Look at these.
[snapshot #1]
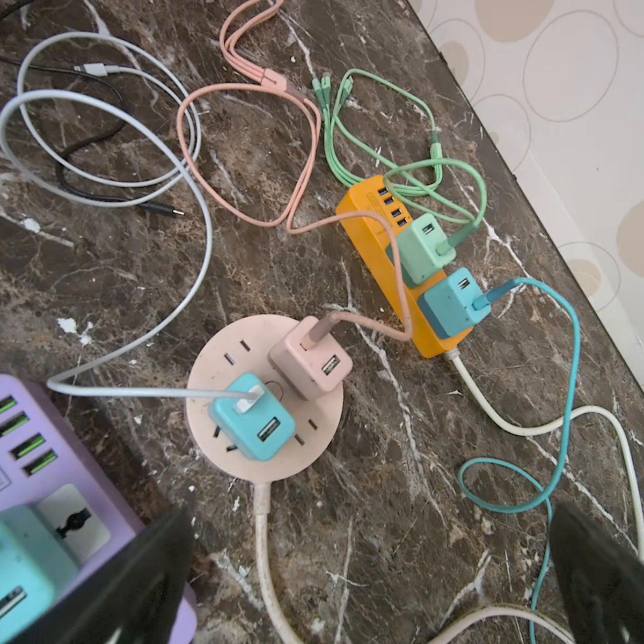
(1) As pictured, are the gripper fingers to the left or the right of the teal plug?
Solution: left
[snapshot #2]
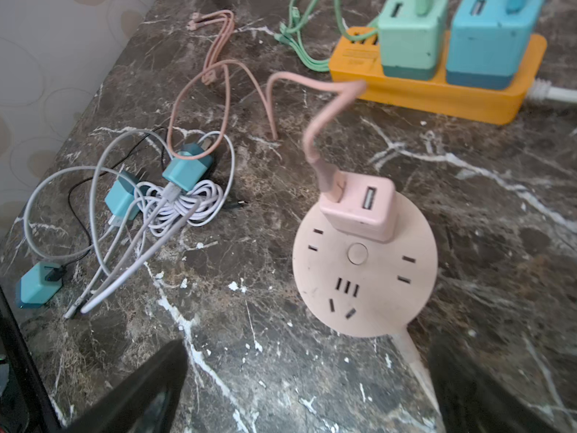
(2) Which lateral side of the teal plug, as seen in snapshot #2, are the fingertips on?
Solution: left
